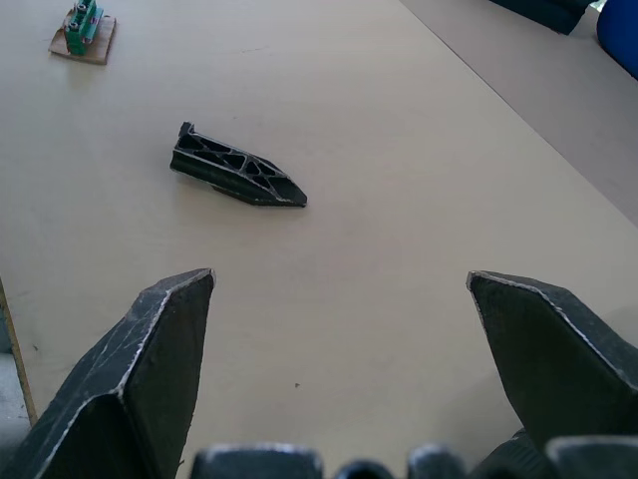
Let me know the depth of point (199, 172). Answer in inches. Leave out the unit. 8.2
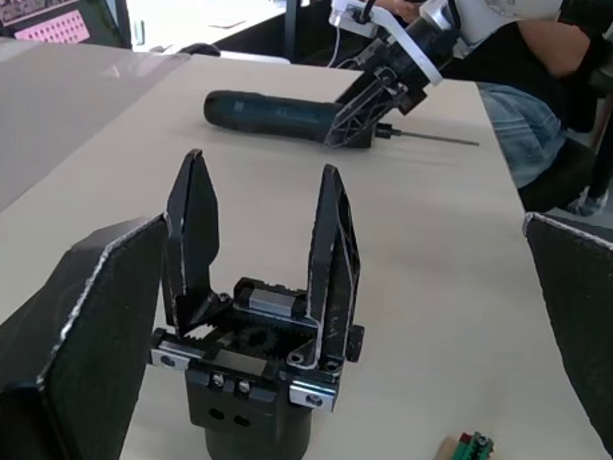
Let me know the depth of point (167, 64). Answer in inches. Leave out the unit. 27.2
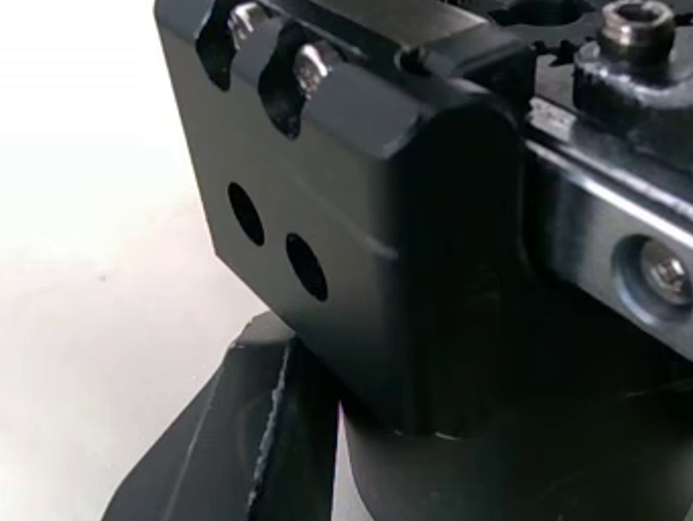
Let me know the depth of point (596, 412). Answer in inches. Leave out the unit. 2.6
